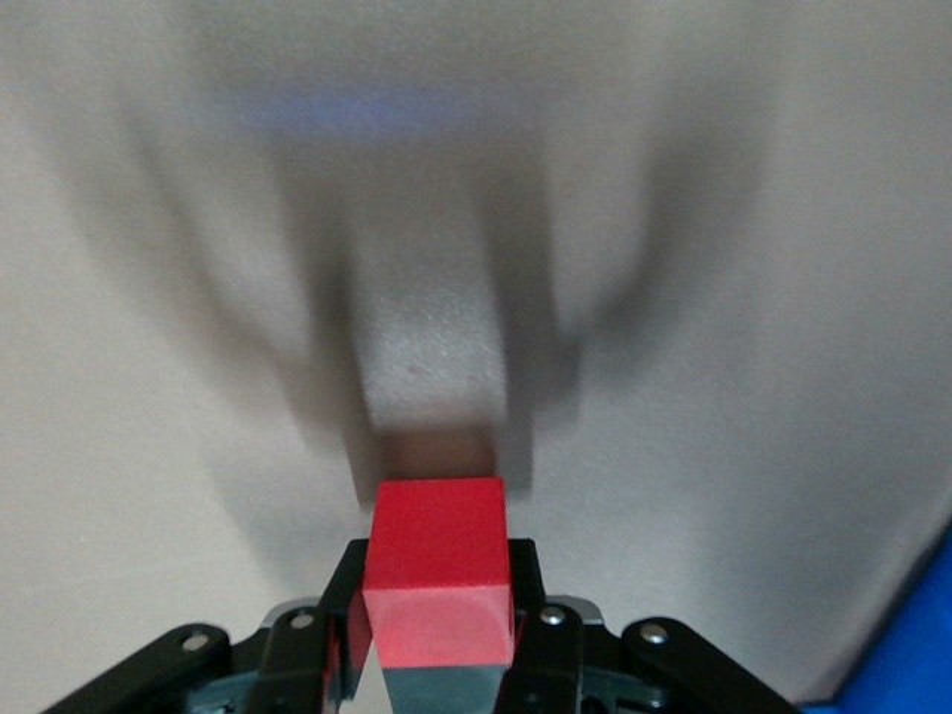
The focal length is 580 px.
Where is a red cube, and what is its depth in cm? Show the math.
Position in the image: (438, 573)
Opposite edges: (433, 479), (440, 665)
Size in the image = √((440 − 433)² + (665 − 479)²) = 186 px
True size ≈ 4.6 cm
Distance from the camera = focal length × true size / size in the image = 580 × 4.6 / 186 = 14.3 cm
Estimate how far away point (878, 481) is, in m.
0.19
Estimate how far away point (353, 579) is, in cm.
13.7
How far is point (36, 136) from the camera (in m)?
0.11
